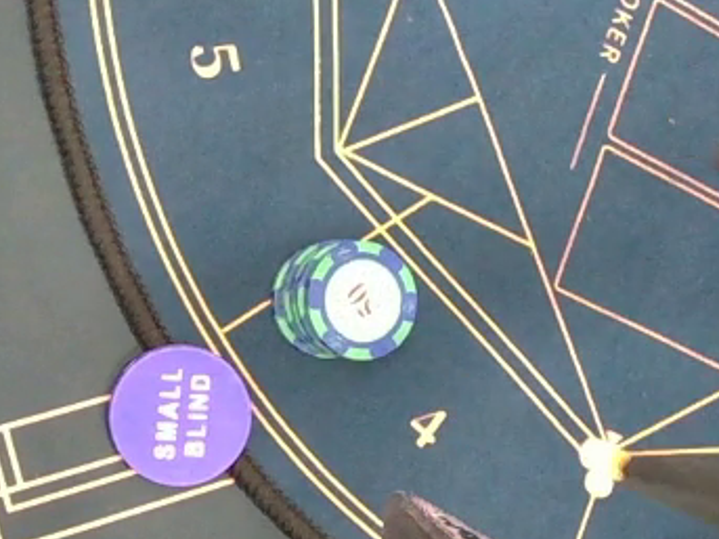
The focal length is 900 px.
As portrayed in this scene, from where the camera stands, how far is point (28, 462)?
276mm

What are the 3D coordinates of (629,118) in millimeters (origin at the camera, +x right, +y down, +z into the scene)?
(100, -56, 382)

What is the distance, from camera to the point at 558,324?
36.1 centimetres

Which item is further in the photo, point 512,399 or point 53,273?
point 512,399

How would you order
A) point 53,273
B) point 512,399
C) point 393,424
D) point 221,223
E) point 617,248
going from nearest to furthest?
point 53,273 → point 221,223 → point 393,424 → point 512,399 → point 617,248

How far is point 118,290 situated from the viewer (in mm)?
292

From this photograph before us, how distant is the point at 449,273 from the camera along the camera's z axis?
34.3cm

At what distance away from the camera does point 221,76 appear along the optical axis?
313 millimetres

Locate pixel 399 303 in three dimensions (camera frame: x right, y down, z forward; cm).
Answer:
(1.2, 1.2, 31.3)

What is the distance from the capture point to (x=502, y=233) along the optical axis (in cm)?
35.4

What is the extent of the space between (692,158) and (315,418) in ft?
0.61

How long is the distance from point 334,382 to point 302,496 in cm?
4.1

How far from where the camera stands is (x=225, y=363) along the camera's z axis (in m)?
0.30

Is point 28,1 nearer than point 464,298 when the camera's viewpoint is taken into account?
Yes

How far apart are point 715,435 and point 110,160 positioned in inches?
10.28

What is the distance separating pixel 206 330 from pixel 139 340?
0.02 meters

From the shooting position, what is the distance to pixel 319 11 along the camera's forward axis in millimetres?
331

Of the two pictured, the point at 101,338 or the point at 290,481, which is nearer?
the point at 101,338

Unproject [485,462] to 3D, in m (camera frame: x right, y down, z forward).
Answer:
(0.045, 0.071, 0.343)

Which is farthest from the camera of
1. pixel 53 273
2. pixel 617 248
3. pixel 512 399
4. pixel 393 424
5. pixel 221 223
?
pixel 617 248

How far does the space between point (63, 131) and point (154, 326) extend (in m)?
0.07

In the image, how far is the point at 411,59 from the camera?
0.34 metres

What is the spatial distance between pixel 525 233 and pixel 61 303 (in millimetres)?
174
